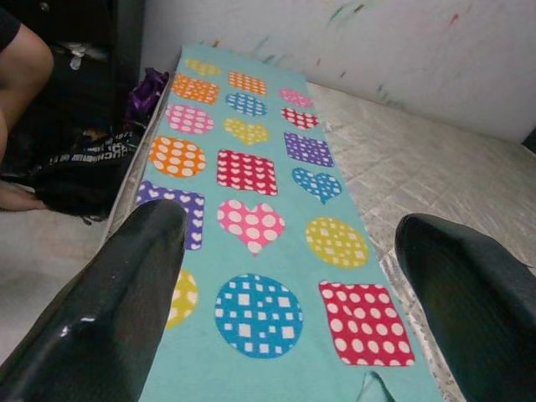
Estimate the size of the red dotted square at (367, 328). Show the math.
Actual size: about 13.9 cm
Endpoints: (356, 284), (377, 364)
Size in pixels = sqrt((377 - 356)^2 + (364 - 284)^2) = 83 px
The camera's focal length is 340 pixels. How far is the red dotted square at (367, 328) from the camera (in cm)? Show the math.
Depth = focal length * actual size / size in pixels = 340 * 13.9 / 83 = 56.9 cm
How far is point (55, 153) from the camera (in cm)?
96.3
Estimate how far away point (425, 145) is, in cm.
126.2
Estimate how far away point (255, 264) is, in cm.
56.9
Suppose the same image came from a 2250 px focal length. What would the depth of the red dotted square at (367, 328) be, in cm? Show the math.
Depth = focal length * actual size / size in pixels = 2250 * 13.9 / 83 = 376.8 cm
